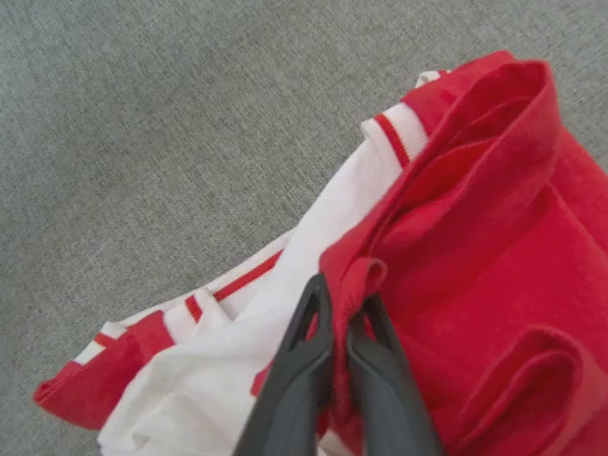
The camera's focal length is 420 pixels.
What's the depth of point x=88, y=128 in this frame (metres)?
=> About 0.174m
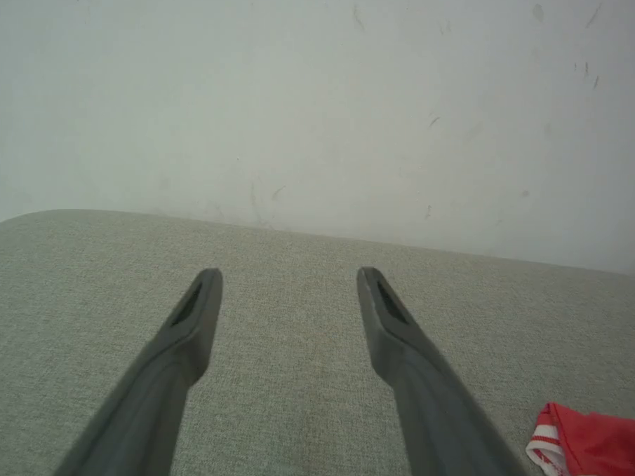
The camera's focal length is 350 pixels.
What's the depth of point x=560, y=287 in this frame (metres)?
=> About 0.347m
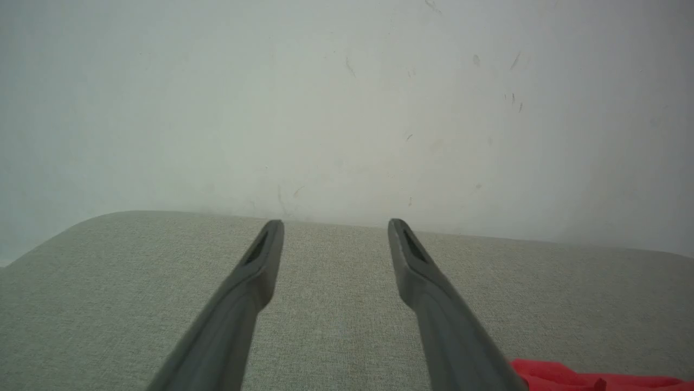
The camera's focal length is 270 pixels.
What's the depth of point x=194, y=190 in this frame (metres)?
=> About 0.555m
